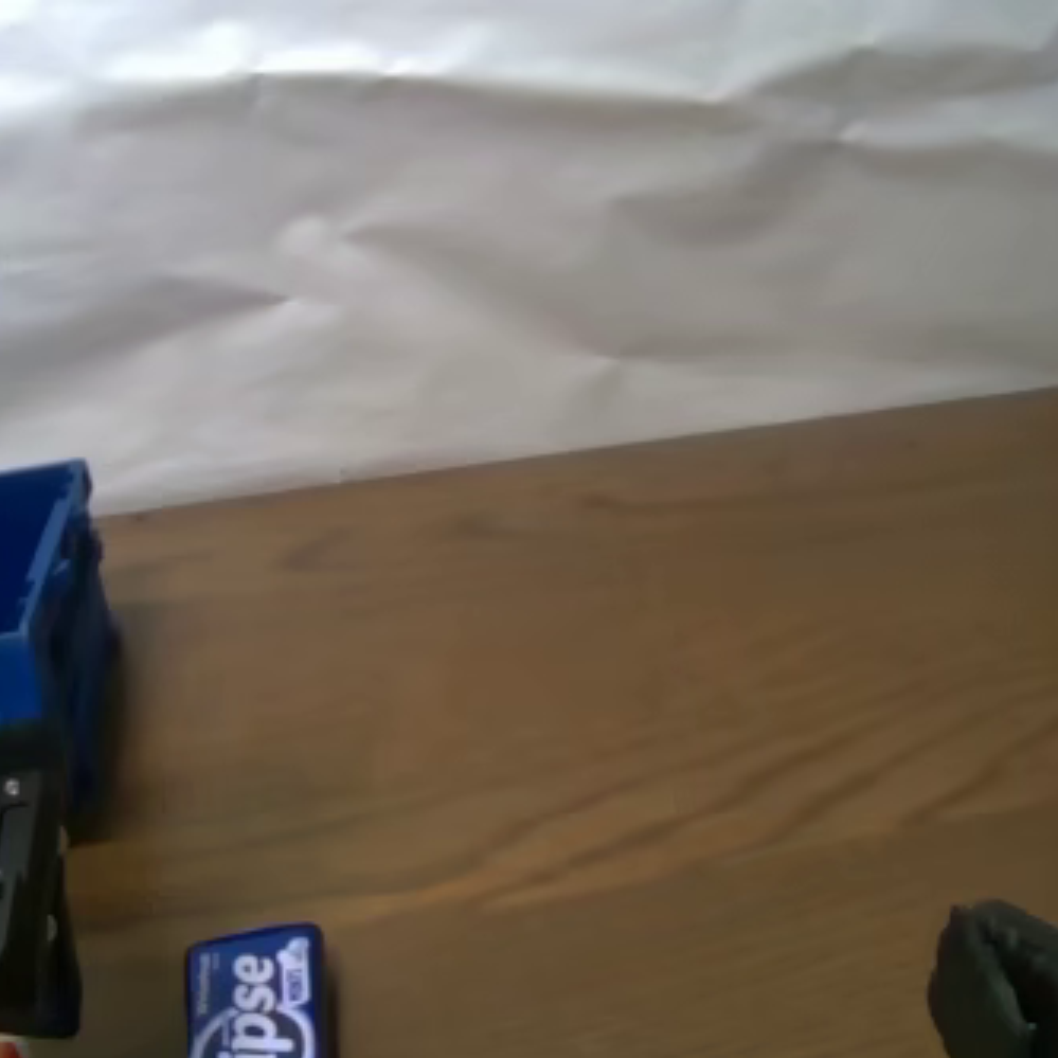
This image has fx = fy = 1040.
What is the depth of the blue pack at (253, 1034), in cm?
26.8
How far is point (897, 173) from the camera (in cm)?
58.3
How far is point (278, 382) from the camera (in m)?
0.582
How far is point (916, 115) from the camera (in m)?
0.568
